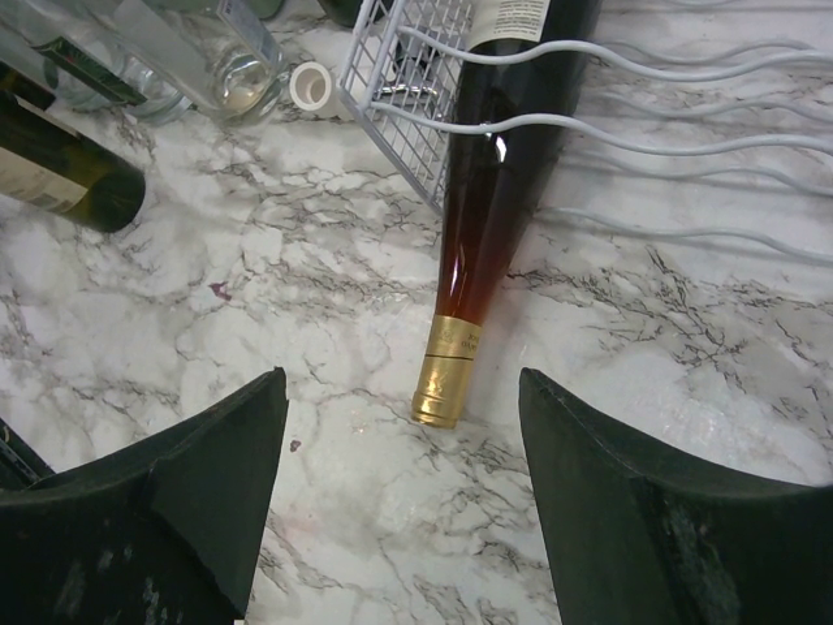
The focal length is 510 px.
- In a 180-degree rotated copy of this photo, is the gripper to the left of the bottle at <56, 169>?
- Yes.
- Which direction would be a mistaken instruction for sliding from the bottle at <56, 169> over to the white cap at <314, 94> in this image, left or right?
- Left.
- Which has less clearance from the photo's bottom edge, the gold foil cap at <437, 402> or the bottle at <56, 169>?
- The gold foil cap.
- Suppose the wrist-camera picture is spun 180 degrees. Of the gold foil cap at <437, 402> or the bottle at <56, 169>, which ends up closer to the image's top?
- The gold foil cap.
- If the gripper must move toward the white cap at <314, 94>, should it shift left or right in the camera image?
- Left.
